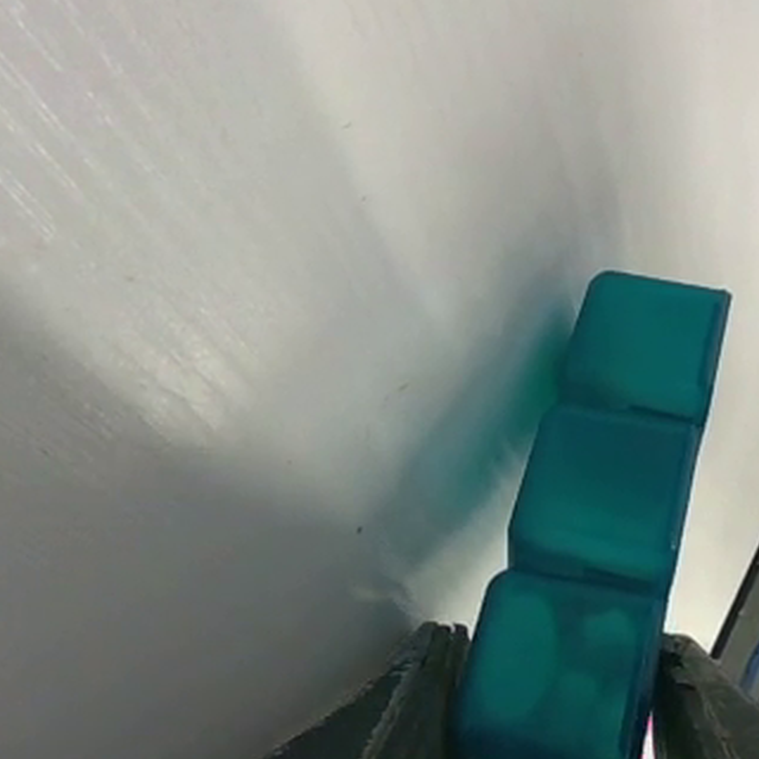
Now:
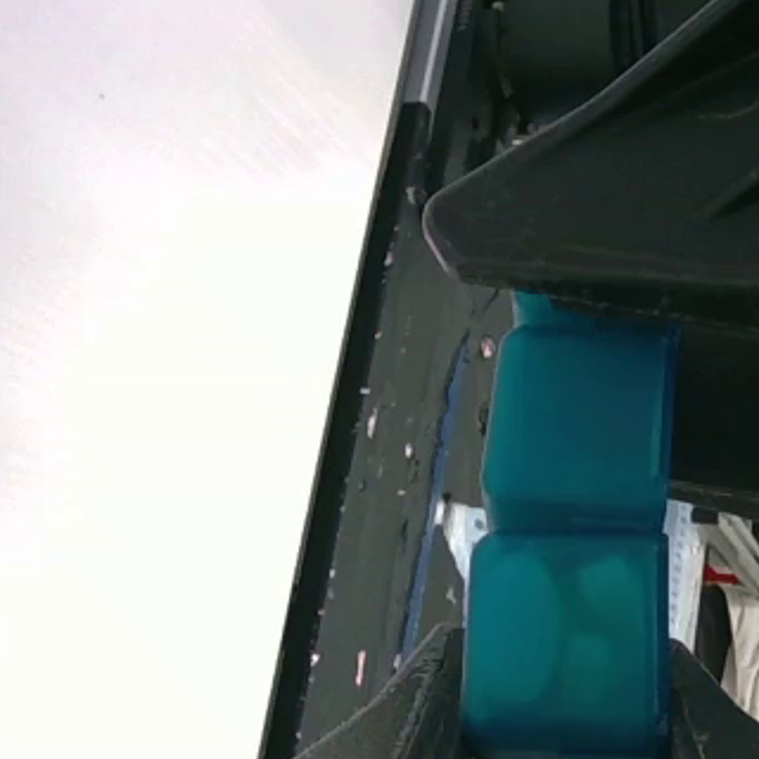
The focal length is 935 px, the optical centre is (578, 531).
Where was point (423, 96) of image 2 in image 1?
out of view
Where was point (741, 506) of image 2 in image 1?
moved
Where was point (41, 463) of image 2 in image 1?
hidden
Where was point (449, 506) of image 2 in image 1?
out of view
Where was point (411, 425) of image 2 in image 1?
hidden
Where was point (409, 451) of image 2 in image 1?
hidden
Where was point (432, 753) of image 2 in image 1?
on the gripper
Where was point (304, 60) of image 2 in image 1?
out of view
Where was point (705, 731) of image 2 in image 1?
on the gripper
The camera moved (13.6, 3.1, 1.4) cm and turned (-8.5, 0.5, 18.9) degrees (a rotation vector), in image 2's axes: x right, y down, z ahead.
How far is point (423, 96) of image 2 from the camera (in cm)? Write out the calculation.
In image 1: out of view, so can't triangulate
Depth ≈ 36.4 cm
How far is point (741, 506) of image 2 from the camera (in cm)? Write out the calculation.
In image 1: it moved, so can't triangulate
Depth ≈ 15.8 cm
